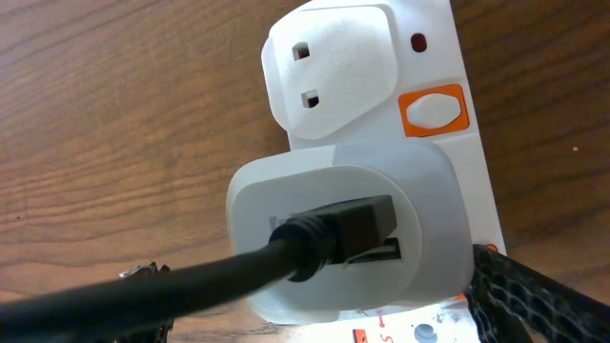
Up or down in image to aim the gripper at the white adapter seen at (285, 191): up
